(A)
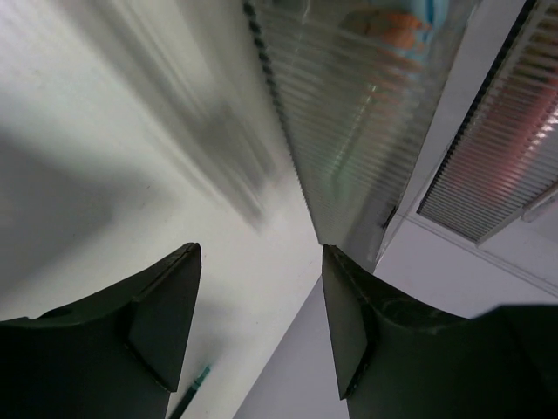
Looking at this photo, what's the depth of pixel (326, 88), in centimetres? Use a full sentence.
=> Measured from the camera, pixel (326, 88) is 9.0 centimetres away.
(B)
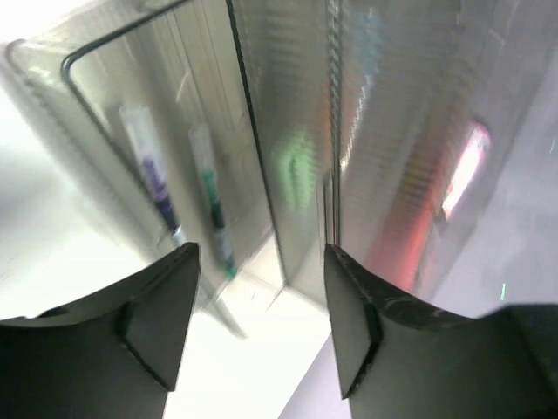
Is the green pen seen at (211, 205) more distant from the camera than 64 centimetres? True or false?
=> false
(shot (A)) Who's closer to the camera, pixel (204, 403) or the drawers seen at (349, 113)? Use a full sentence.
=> Comparing pixel (204, 403) and the drawers seen at (349, 113), the smaller distance from the camera belongs to the drawers seen at (349, 113).
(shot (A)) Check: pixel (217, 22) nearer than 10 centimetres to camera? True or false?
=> false
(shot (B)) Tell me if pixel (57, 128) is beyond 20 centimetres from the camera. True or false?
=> false
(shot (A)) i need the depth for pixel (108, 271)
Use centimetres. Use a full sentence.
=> The depth of pixel (108, 271) is 17.2 centimetres.
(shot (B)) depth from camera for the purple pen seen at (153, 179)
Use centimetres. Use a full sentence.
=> The image puts the purple pen seen at (153, 179) at a depth of 21.7 centimetres.
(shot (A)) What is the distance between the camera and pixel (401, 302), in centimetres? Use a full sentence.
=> The image puts pixel (401, 302) at a depth of 8.3 centimetres.
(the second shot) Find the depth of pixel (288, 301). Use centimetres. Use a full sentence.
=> The distance from the camera to pixel (288, 301) is 46.8 centimetres.
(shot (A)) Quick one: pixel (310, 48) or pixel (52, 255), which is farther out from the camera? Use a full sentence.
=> Of pixel (52, 255) and pixel (310, 48), the camera is farther from pixel (52, 255).
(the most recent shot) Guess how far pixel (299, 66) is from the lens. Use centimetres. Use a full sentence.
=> Relative to the camera, pixel (299, 66) sits at a depth of 14.1 centimetres.
